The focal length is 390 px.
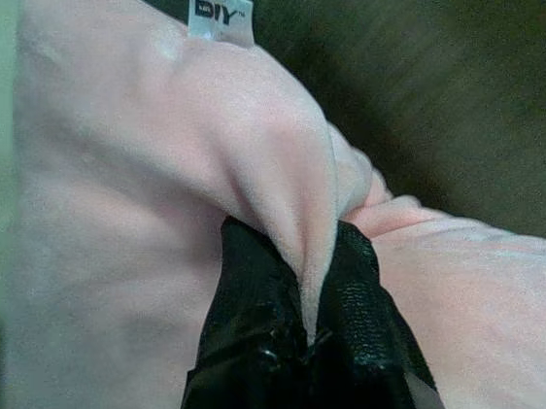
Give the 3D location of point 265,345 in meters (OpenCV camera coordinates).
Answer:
(-0.001, 0.021, 0.057)

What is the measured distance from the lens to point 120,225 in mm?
106

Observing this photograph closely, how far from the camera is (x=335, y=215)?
7.6 cm

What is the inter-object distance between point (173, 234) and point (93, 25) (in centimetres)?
6.4

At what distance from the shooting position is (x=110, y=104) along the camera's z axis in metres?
0.10

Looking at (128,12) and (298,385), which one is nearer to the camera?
(298,385)

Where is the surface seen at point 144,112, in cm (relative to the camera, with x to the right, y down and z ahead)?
(-3.1, -2.2, 9.4)

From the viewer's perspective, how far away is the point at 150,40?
0.334 feet

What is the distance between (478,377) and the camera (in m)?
0.09

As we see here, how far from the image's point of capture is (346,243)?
74mm

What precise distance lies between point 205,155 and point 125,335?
65mm

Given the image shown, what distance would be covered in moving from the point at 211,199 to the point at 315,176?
0.02m

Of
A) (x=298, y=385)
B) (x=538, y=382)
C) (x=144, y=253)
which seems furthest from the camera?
(x=144, y=253)

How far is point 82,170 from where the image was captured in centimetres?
10.7

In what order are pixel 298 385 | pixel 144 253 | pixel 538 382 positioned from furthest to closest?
pixel 144 253
pixel 538 382
pixel 298 385

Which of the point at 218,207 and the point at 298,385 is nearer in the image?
the point at 298,385

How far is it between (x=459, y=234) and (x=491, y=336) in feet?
0.11

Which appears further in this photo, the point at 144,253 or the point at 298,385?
the point at 144,253

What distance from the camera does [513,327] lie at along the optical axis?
89 mm

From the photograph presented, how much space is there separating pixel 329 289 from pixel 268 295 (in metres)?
0.01

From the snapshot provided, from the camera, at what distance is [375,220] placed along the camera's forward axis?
128 millimetres

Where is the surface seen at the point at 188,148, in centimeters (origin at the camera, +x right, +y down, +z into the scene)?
(-1.8, -1.2, 8.4)

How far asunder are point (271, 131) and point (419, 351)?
47 mm
